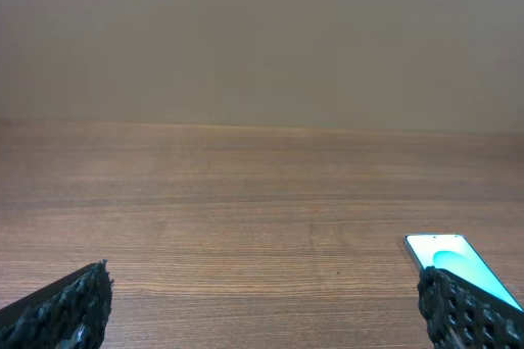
* **fingertips to the phone at pixel <442, 251> along approach axis:** 20.6 centimetres
* **sideways offset of the phone at pixel <442, 251> from fingertips:** Right by 18.2 centimetres
